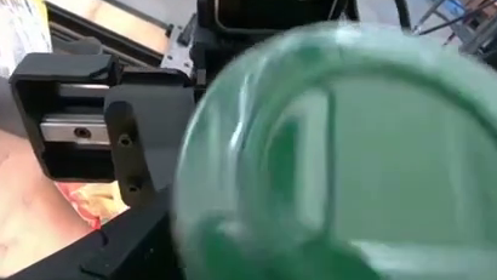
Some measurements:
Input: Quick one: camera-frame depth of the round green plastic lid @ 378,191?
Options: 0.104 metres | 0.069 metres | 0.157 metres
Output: 0.069 metres
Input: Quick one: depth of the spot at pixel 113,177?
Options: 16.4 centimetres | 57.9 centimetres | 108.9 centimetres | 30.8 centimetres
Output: 16.4 centimetres
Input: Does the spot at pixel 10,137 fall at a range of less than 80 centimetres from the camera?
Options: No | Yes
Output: Yes
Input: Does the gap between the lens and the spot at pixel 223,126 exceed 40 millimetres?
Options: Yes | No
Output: Yes
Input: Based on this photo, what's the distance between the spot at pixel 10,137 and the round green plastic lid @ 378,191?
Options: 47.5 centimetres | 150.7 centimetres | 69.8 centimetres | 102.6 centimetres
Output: 47.5 centimetres
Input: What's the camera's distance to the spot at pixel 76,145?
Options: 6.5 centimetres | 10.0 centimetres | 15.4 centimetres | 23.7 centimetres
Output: 15.4 centimetres
